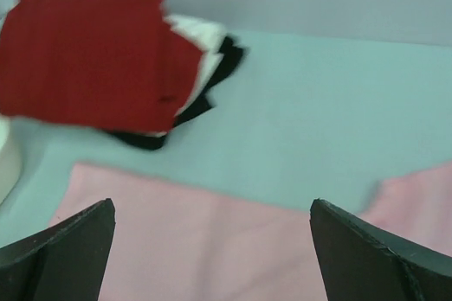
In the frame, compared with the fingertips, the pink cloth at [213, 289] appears lower.
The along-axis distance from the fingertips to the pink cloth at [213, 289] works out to 4.9 centimetres.
